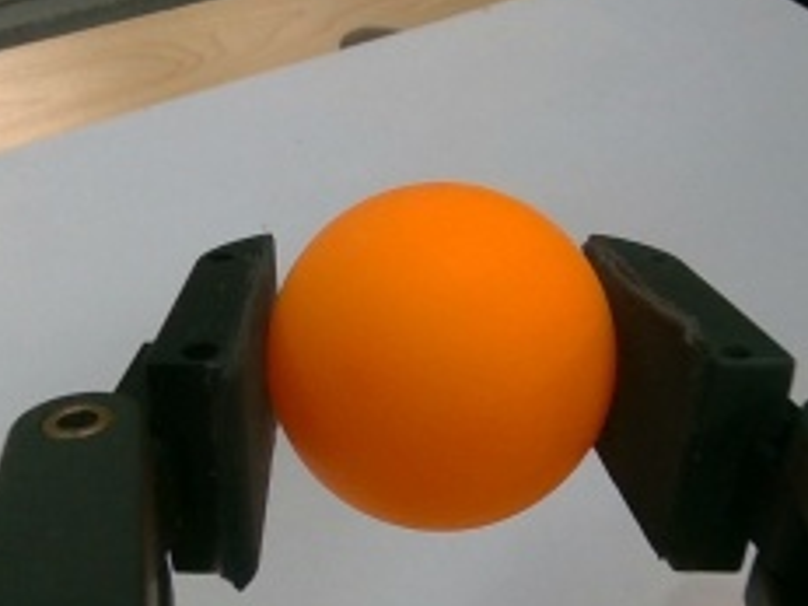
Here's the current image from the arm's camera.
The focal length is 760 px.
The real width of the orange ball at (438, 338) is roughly 4.5 cm.
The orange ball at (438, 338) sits 9.0 cm from the camera.
